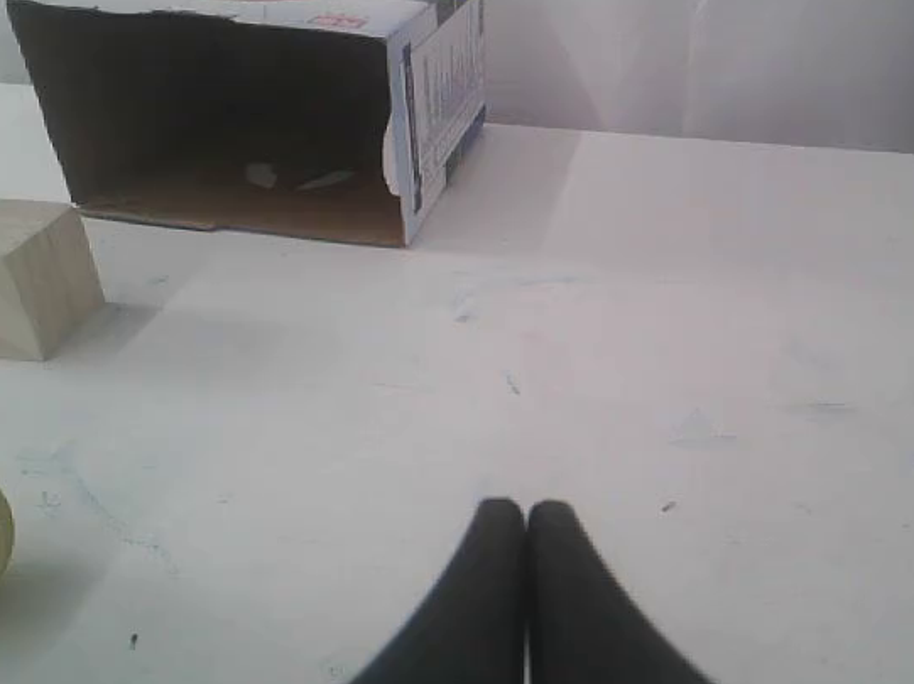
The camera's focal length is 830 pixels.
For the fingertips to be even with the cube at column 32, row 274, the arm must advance 32.0 cm.
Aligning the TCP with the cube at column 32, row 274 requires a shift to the left.
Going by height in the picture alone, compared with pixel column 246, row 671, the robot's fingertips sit higher.
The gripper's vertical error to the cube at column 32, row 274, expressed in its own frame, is 5.0 cm down.
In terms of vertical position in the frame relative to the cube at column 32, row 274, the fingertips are further down.
